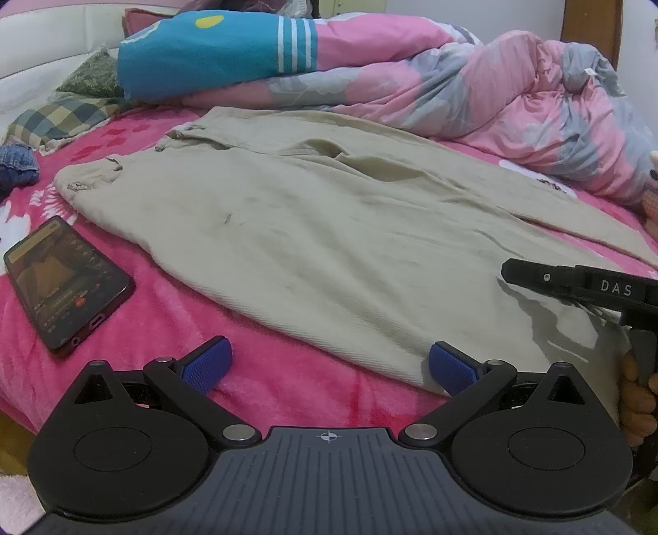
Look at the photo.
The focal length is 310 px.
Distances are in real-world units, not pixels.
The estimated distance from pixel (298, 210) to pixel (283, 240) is 4.3 cm.
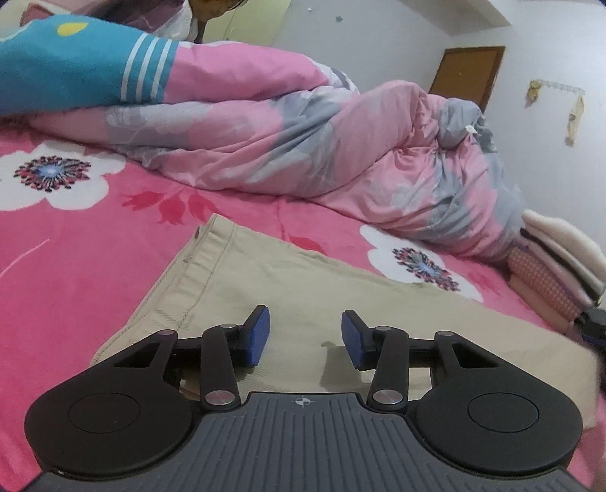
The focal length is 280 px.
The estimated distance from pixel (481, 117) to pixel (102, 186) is 91.9 cm.
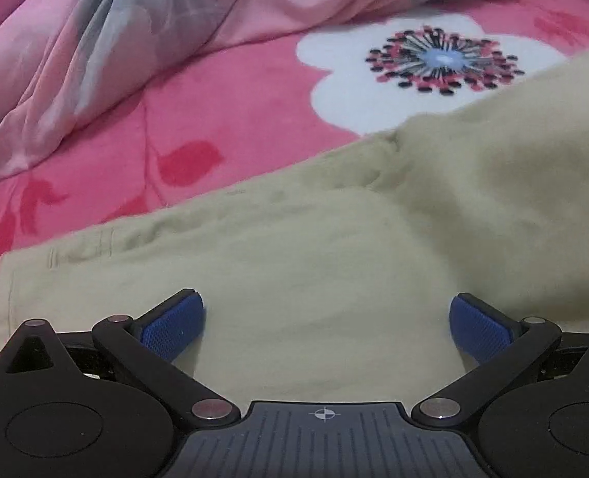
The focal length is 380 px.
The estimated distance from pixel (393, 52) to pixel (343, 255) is 23.1 cm.
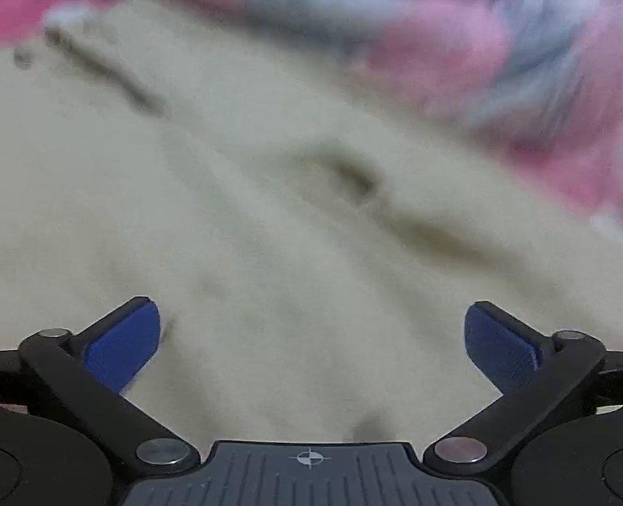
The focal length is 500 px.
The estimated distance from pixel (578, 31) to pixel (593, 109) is 9.3 cm.
